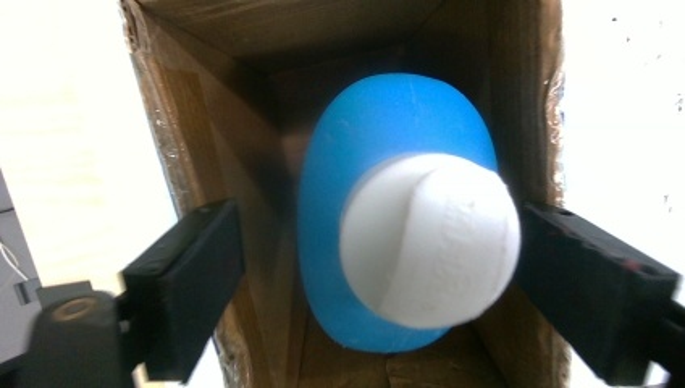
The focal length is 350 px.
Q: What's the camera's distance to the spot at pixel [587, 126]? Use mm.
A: 251
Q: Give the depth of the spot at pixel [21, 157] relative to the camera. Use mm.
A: 271
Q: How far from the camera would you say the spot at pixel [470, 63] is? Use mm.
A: 124
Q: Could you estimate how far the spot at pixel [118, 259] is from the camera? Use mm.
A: 282
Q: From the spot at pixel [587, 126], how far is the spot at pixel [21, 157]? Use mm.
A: 427
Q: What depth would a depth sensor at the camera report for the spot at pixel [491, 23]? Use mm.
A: 105
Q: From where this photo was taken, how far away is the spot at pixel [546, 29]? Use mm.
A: 83
